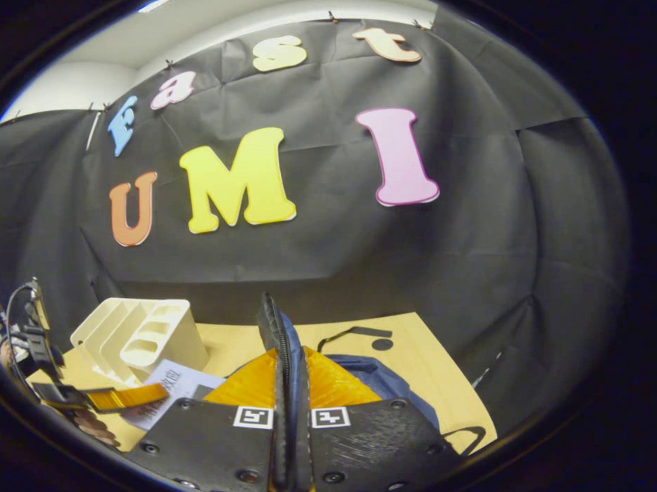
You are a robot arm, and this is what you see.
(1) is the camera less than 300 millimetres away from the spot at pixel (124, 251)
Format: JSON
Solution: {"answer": false}
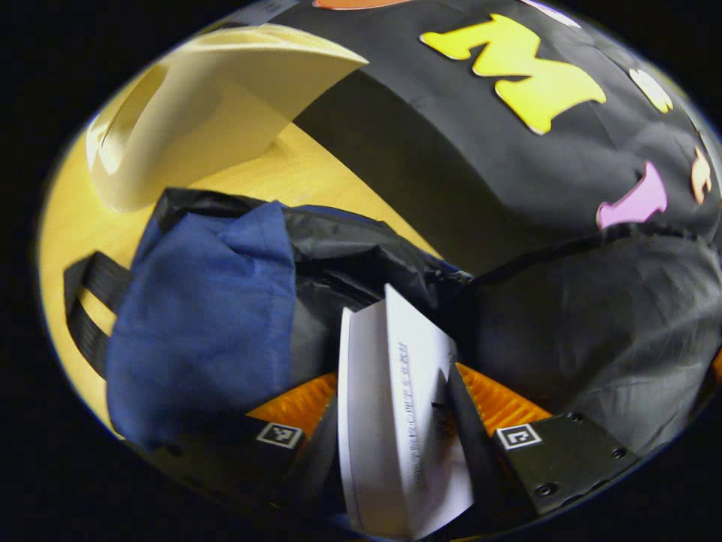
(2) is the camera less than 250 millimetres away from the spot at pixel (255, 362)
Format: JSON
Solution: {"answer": true}
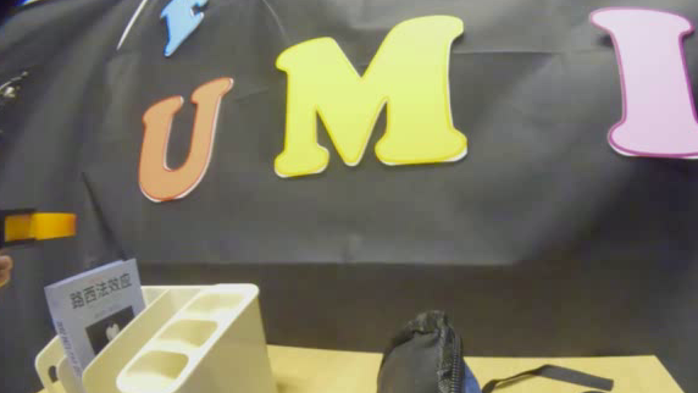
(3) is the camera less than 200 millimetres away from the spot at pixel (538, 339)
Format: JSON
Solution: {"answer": false}
